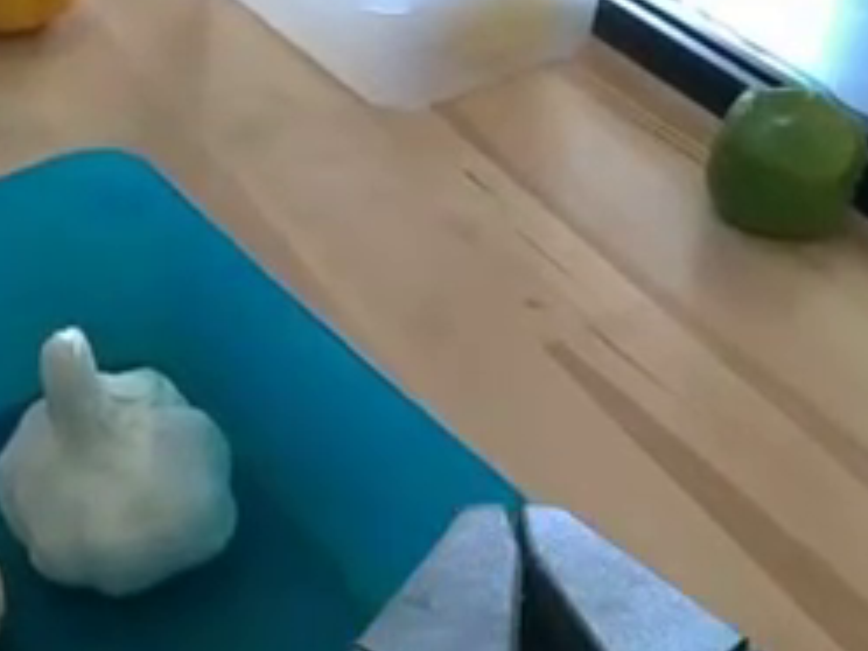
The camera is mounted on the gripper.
the bumpy green oval fruit seen at 789,162 grip opening (inches): 1.9
